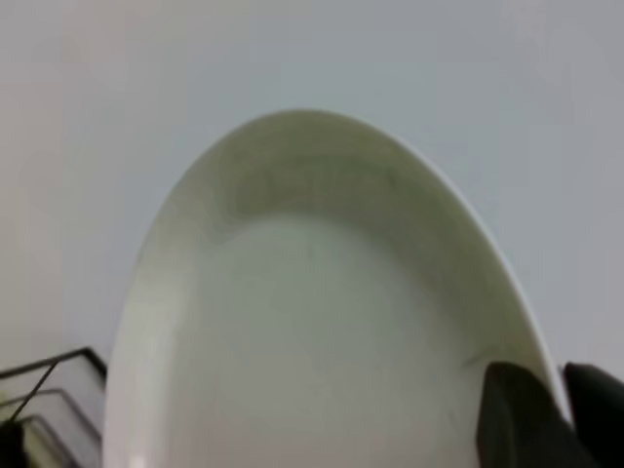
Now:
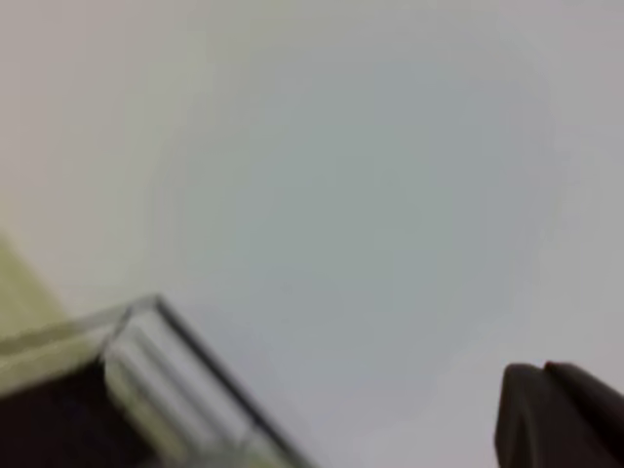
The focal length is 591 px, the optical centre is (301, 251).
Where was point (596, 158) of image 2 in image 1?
[602, 180]
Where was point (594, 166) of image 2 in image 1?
[600, 189]
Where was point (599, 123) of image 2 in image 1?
[602, 139]
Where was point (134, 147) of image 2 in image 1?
[67, 189]
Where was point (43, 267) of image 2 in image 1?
out of view
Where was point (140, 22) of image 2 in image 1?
[75, 48]
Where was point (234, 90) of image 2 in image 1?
[182, 120]
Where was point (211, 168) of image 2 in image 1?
[156, 209]
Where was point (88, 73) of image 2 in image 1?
[15, 107]
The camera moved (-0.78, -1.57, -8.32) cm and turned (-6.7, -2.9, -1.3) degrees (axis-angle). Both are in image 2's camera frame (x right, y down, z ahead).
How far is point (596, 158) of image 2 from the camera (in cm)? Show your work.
In image 1: (602, 180)
Lens distortion: small
With the camera's turn undone = (602, 180) rotated by (6.7, 2.9, 1.3) degrees = (650, 113)
Shift in x = 650 − 596 = 54 px
Pixels from centre = 650 − 301 = 349 px
Depth = (focal length × move right − pixels from centre × move ahead) / shift = (591 × (-0.78) − 349 × (-8.32)) / 54 = (-460.98 − (-2903.68)) / 54 = 2442.7 / 54 = 45.2 cm
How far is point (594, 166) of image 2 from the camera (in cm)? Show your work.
In image 1: (600, 189)
Lens distortion: small
With the camera's turn undone = (600, 189) rotated by (6.7, 2.9, 1.3) degrees = (647, 123)
Shift in x = 647 − 594 = 53 px
Pixels from centre = 647 − 301 = 346 px
Depth = (focal length × move right − pixels from centre × move ahead) / shift = (591 × (-0.78) − 346 × (-8.32)) / 53 = (-460.98 − (-2878.72)) / 53 = 2417.74 / 53 = 45.6 cm
